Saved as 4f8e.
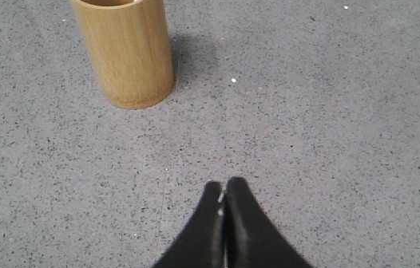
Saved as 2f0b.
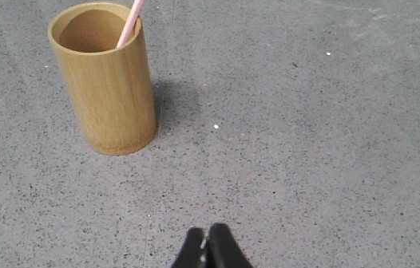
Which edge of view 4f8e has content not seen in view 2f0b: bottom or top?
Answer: bottom
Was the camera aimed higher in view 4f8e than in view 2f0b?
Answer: no
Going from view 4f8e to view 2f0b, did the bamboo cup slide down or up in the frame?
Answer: down
